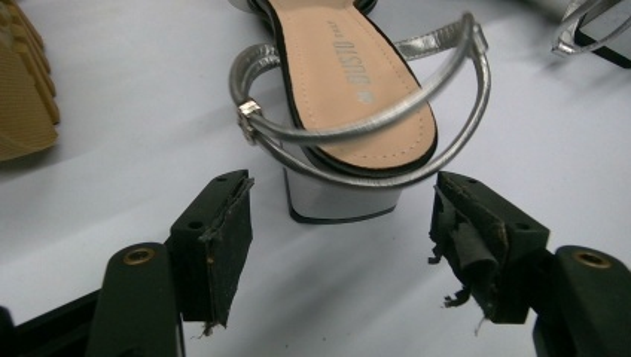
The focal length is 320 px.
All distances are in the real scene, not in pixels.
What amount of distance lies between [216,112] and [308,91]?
72 millimetres

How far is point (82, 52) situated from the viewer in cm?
18.1

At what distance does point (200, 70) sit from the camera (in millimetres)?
184

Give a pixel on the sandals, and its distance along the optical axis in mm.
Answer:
(350, 89), 122 mm

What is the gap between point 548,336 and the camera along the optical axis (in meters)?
0.06

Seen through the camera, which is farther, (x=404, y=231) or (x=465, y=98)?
(x=465, y=98)

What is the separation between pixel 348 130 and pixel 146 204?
9.6 centimetres

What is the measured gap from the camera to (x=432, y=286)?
13.7cm

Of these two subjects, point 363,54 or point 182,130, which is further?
point 182,130

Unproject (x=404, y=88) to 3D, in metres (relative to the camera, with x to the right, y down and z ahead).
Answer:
(0.035, -0.035, 0.126)

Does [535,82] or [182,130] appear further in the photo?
[535,82]

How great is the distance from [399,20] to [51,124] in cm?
21.9

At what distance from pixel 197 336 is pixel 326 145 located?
84 millimetres

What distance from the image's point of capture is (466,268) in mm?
78

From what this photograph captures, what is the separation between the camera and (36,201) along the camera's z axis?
0.14m

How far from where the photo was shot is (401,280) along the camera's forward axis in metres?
0.14

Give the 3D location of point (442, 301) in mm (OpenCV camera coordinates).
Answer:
(53, 51, 135)

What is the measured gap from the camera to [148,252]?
2.58 inches
